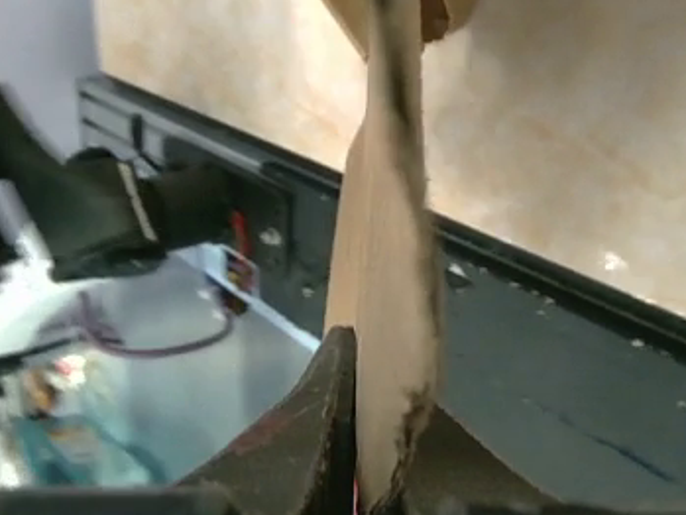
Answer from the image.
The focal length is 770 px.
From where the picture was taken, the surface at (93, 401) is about 1074 millimetres away.
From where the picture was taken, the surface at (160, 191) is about 590 millimetres away.
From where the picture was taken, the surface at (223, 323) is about 707 millimetres away.
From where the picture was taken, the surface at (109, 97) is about 786 millimetres away.
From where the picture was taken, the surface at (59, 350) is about 971 millimetres away.
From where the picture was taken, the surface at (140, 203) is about 559 millimetres away.
